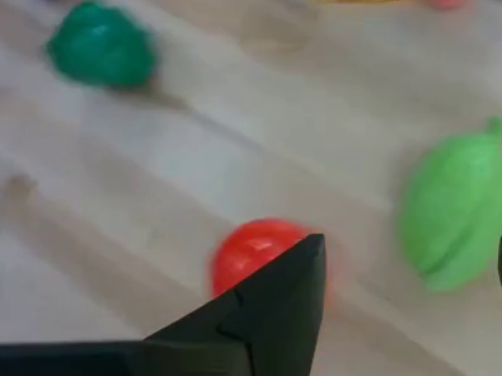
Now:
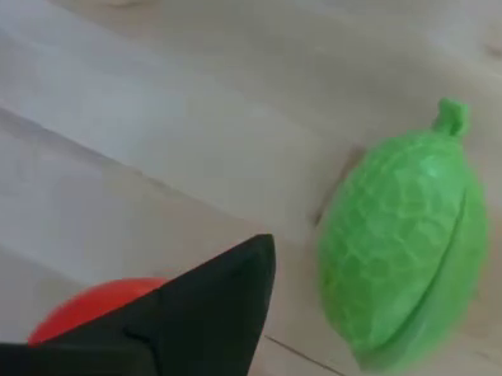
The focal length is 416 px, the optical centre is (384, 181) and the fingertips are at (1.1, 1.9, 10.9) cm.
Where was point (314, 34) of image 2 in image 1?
[404, 72]
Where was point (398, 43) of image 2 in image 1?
[462, 79]
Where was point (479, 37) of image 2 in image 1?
out of view
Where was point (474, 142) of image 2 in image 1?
out of view
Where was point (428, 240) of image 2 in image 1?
[463, 208]
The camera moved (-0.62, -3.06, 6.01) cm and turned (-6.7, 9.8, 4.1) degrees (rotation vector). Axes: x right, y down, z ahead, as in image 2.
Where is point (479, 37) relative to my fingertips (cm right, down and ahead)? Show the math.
Match in image 1: out of view, so can't triangulate
Estimated depth ≈ 15.7 cm
Right of the camera = (x − centre x) × depth ÷ focal length = (479 − 384) × 15.7 ÷ 416 = 3.6 cm
Down from the camera = (y − centre y) × depth ÷ focal length = (37 − 181) × 15.7 ÷ 416 = -5.4 cm
From the fingertips = (right, down, depth) − fingertips = (3.6, -5.4, 15.7) − (1.1, 1.9, 10.9) = (2.5, -7.3, 4.8) cm
If I closed now, would that point be between the fingertips? no
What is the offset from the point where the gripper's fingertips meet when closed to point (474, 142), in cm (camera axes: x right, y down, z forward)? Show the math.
Match in image 1: out of view, so can't triangulate
Estimated depth ≈ 15.5 cm
Right of the camera = (x − centre x) × depth ÷ focal length = (474 − 384) × 15.5 ÷ 416 = 3.4 cm
Down from the camera = (y − centre y) × depth ÷ focal length = (142 − 181) × 15.5 ÷ 416 = -1.5 cm
From the fingertips = (right, down, depth) − fingertips = (3.4, -1.5, 15.5) − (1.1, 1.9, 10.9) = (2.3, -3.4, 4.6) cm
If I closed now, would that point be between the fingertips? no
